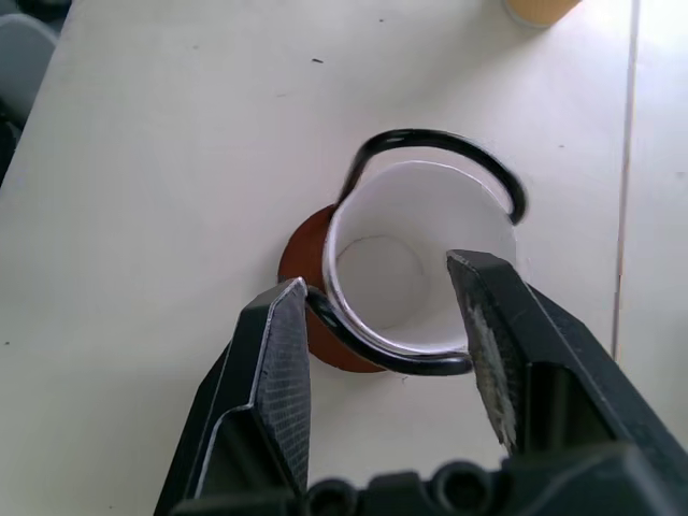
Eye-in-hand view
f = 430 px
Of the surface at x=468, y=38 and the surface at x=205, y=390, which lies nearer to the camera?
A) the surface at x=468, y=38 B) the surface at x=205, y=390
=> B
distance camera the surface at x=269, y=370
A) 7.0 cm B) 47.7 cm C) 25.2 cm D) 13.3 cm
=> A
Am I right that the surface at x=253, y=354 is closer to the camera than the surface at x=441, y=101, or not?
A) No B) Yes
=> B
camera to the surface at x=633, y=76 distance pls
A) 33.7 cm B) 158.0 cm C) 73.0 cm
=> A
